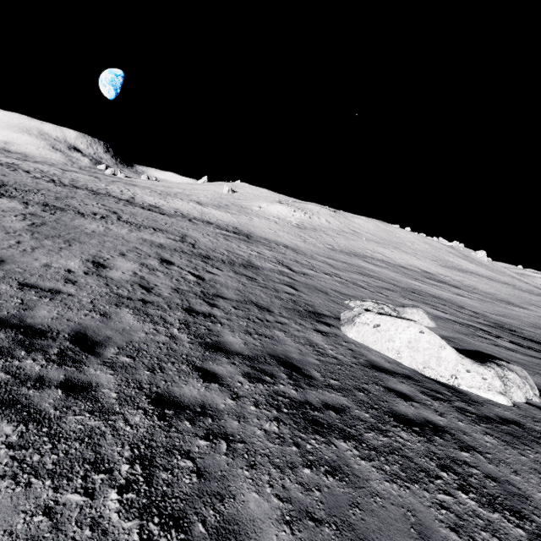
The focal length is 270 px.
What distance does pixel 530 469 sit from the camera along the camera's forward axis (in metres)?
4.27

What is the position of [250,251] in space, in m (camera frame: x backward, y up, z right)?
(-21.81, 1.53, -1.60)

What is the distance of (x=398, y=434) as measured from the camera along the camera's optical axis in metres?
4.42

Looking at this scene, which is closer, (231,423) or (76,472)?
(76,472)

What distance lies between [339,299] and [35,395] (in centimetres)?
1245

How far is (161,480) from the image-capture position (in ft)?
9.12

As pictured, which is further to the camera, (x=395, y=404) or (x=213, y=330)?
(x=213, y=330)

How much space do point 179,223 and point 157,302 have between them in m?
20.7

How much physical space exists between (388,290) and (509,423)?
15809 millimetres

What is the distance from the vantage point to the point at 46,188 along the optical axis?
26453mm

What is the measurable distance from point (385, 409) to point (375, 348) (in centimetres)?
343

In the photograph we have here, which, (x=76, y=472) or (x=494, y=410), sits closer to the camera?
(x=76, y=472)

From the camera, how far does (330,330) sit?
9.23 m

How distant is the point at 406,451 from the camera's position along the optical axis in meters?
4.05

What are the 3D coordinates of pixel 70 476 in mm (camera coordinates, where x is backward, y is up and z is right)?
(-2625, -1997, -1940)

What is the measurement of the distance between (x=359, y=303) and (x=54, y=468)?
12809 mm

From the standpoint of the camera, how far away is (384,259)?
4162 centimetres

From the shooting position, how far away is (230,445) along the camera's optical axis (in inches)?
135

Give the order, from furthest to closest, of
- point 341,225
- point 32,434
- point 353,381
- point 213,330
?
point 341,225 > point 213,330 > point 353,381 > point 32,434

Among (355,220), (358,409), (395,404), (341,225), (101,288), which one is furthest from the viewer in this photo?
(355,220)

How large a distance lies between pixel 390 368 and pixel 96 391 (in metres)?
6.63

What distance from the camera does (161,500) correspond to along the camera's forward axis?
2592 mm

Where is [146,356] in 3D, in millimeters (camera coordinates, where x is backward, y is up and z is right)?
(-5078, -1611, -2325)
